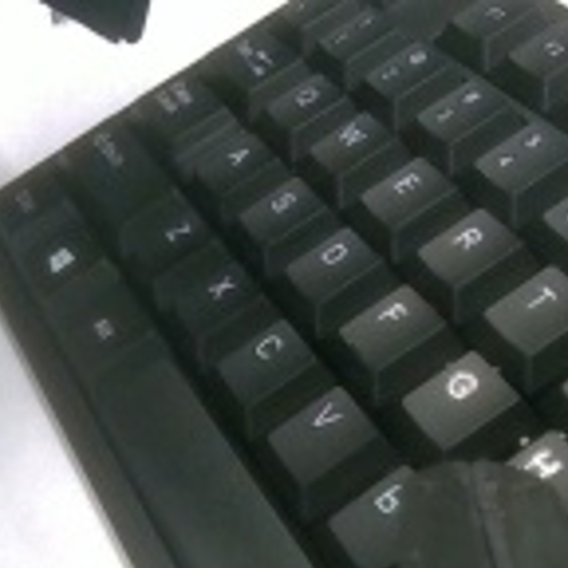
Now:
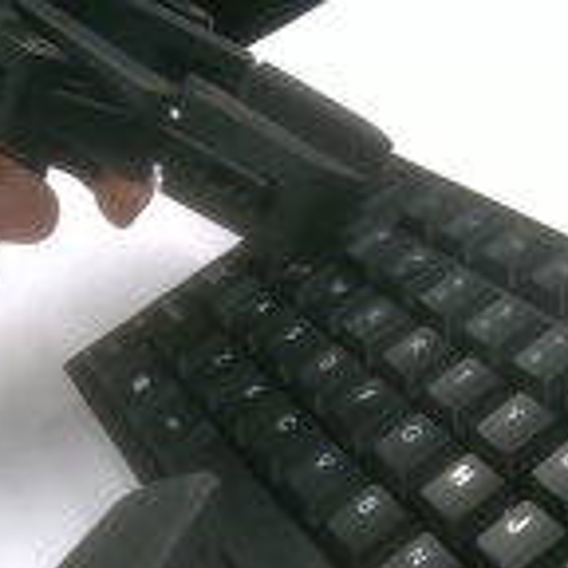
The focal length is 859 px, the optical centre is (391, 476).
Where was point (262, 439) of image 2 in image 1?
[232, 368]
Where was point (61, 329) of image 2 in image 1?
out of view
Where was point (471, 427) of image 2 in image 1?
[553, 385]
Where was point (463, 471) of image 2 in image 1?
[543, 459]
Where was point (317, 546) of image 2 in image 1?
[311, 549]
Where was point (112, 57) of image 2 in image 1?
out of view
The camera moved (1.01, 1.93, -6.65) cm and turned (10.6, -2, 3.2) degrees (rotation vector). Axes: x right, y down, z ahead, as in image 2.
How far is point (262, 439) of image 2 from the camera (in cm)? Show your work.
Match in image 1: (232, 368)
Lens distortion: small
With the camera's turn undone = (232, 368) rotated by (-10.6, 2, -3.2) degrees = (262, 536)
Shift in y = 536 − 439 = 97 px
Pixels from centre = 536 − 476 = 60 px
Depth = (focal length × move down − pixels from centre × move ahead) ÷ shift = (859 × 1.93 − 60 × (-6.65)) ÷ 97 = (1657.87 − (-399)) ÷ 97 = 2056.87 ÷ 97 = 21.2 cm
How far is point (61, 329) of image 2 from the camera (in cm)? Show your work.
Match in image 1: out of view, so can't triangulate
Depth by eye ≈ 30.6 cm
